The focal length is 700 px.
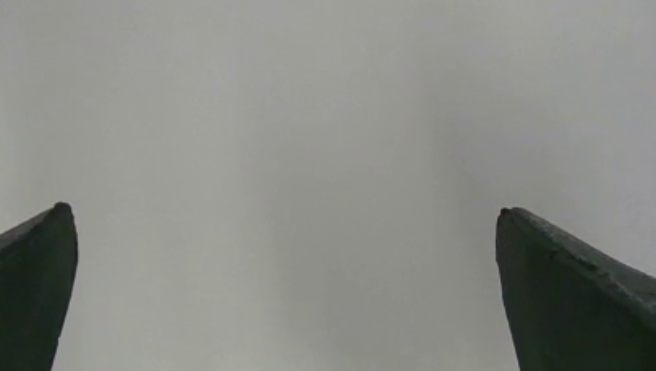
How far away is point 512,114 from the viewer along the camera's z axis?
0.986 feet

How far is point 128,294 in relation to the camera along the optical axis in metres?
0.378

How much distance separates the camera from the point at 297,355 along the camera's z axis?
328 mm

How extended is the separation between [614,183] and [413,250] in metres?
0.087

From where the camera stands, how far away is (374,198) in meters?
0.323

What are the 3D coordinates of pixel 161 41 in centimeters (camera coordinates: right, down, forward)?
(-9.7, -8.4, 39.8)

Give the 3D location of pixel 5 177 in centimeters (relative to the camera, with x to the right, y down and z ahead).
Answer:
(-20.6, -0.5, 43.9)

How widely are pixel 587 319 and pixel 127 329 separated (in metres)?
0.310

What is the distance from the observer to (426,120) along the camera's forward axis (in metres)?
0.318

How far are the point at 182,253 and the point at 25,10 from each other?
8.68 inches

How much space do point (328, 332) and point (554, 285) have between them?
21.3cm

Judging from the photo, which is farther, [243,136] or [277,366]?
[243,136]

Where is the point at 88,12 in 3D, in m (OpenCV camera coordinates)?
(-0.152, -0.109, 0.430)

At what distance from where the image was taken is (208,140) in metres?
0.371

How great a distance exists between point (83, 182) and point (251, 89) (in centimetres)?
12.2

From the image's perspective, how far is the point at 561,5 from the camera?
0.978 ft

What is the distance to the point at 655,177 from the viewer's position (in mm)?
272

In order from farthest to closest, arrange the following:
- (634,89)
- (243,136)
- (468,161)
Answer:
(243,136)
(468,161)
(634,89)

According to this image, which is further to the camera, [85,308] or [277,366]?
[85,308]

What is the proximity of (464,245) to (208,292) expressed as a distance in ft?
0.436

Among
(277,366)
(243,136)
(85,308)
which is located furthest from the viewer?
(85,308)

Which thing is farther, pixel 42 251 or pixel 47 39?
pixel 47 39

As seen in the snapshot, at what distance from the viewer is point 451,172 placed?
1.014 ft
